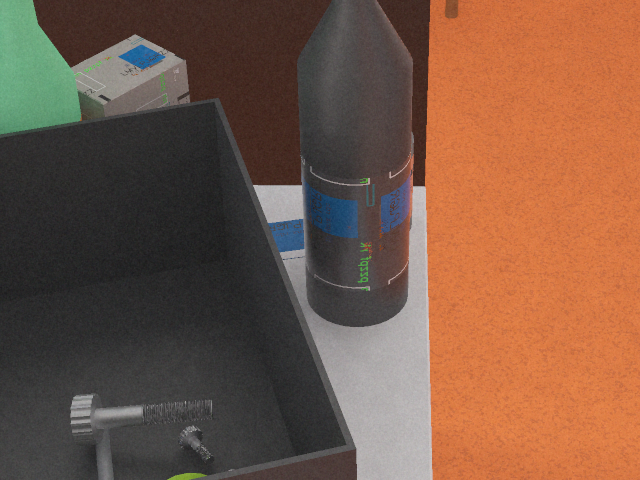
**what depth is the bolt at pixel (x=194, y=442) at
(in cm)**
It's roughly 103.3 cm from the lens.

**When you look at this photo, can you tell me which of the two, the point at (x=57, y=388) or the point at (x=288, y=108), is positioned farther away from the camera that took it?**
The point at (x=288, y=108) is farther.

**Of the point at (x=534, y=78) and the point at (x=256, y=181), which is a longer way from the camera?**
The point at (x=534, y=78), I'd say.

